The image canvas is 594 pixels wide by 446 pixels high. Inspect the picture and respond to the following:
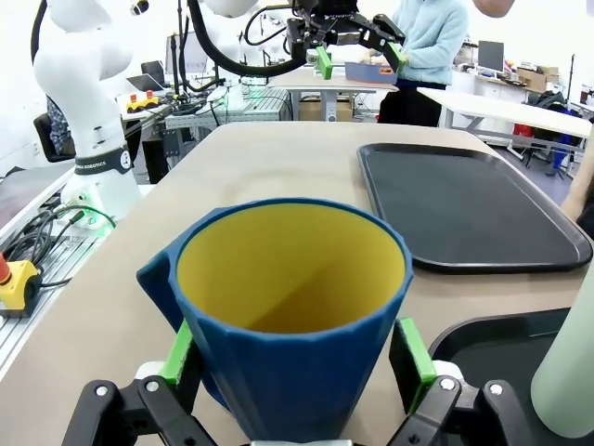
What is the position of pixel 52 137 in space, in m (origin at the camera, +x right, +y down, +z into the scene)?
(-1.742, -0.671, 1.852)

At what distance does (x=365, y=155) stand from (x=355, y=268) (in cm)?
43.4

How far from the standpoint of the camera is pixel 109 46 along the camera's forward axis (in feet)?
1.638

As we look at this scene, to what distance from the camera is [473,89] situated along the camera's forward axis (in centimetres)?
344.3

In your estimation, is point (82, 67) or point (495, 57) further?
point (495, 57)

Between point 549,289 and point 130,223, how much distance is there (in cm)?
45.6

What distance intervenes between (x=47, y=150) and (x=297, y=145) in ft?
7.463

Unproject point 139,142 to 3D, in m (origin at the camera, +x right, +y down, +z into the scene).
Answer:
(-1.153, -0.649, 2.196)

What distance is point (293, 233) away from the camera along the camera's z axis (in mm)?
132

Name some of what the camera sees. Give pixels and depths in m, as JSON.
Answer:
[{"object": "mug", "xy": [292, 316], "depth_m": 0.147}]

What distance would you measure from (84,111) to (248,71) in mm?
310

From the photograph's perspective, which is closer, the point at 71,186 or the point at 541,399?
the point at 541,399

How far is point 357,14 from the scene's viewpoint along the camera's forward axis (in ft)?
1.239

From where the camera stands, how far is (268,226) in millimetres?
130

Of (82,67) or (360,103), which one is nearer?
(82,67)

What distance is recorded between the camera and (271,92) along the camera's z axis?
2.027 m

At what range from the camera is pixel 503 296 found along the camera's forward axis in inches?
9.69

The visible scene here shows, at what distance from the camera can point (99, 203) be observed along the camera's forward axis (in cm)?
58.6
